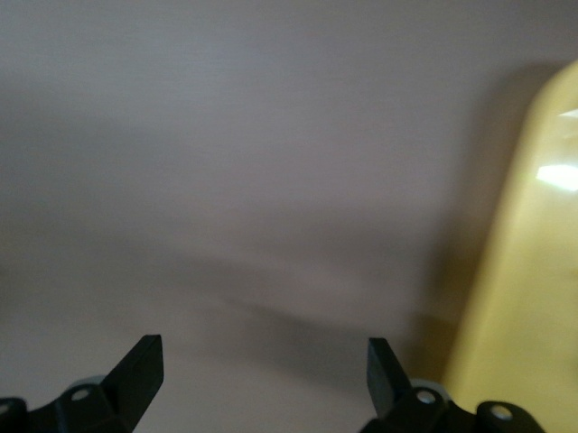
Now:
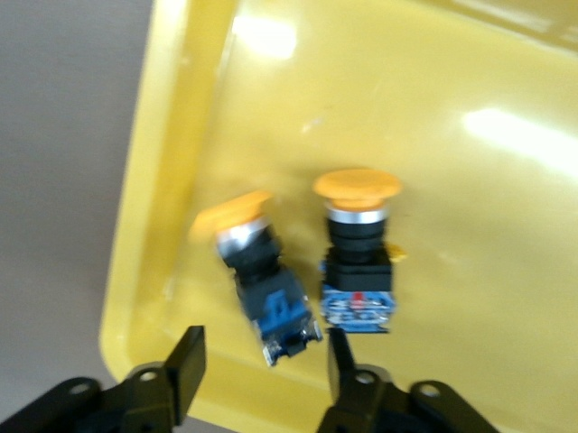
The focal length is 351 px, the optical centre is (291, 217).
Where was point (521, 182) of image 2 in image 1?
out of view
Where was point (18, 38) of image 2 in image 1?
[337, 188]
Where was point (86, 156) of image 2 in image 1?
[385, 277]
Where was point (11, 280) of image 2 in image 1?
[295, 394]
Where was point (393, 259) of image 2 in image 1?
out of view
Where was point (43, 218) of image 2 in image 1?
[336, 334]
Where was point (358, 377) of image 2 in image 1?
on the gripper
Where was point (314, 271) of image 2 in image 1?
out of view
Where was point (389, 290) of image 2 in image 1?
out of view
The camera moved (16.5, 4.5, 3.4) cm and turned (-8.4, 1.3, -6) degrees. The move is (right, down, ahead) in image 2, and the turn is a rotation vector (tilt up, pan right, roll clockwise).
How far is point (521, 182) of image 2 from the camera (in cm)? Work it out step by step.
Same point in image 1: out of view, so can't triangulate
Depth by eye ≈ 17.3 cm
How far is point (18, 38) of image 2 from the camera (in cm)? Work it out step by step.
Same point in image 1: (337, 188)
Lens distortion: small
With the camera's turn undone = (337, 188) rotated by (8.4, -1.3, 6) degrees = (335, 140)
Shift in x = 335 − 18 = 317 px
Pixels from centre = 335 − 291 = 44 px
Depth = (focal length × move right − pixels from centre × move ahead) / shift = (351 × 16.5 − 44 × 3.4) / 317 = (5791.5 − 149.6) / 317 = 5641.9 / 317 = 17.8 cm
